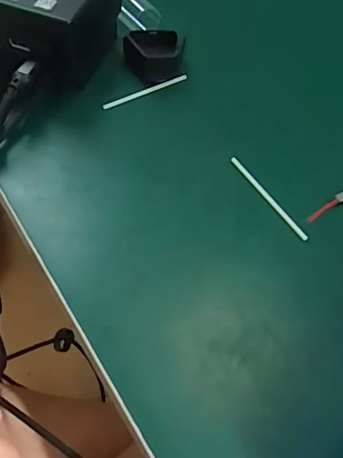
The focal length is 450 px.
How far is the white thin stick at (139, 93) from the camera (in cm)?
27.5
